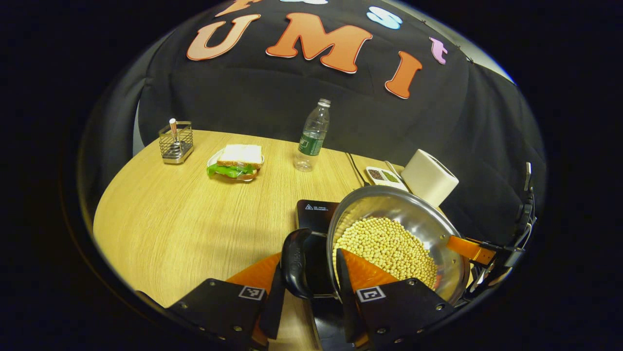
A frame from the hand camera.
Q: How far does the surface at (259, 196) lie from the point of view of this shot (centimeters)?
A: ~33.1 centimeters
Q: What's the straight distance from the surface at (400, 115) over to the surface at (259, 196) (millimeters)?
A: ~717 millimeters
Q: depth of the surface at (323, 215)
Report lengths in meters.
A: ~0.257 meters
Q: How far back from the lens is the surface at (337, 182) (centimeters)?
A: ~45.6 centimeters
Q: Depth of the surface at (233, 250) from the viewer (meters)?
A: ~0.208 meters
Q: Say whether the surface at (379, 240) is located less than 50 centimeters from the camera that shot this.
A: Yes
